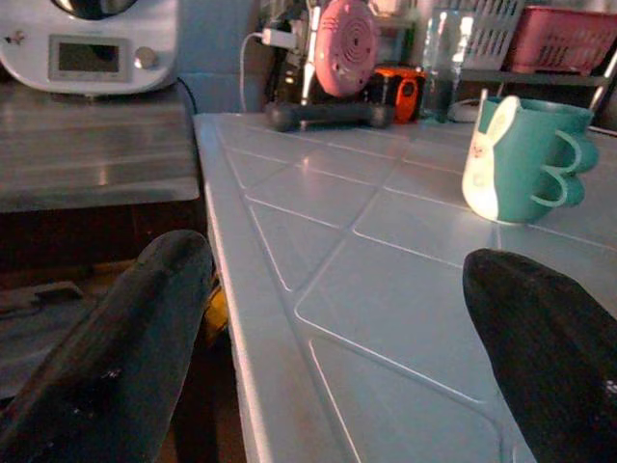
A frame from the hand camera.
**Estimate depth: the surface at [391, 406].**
0.164 m

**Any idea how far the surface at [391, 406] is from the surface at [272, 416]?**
0.050 m

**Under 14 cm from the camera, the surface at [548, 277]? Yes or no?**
yes

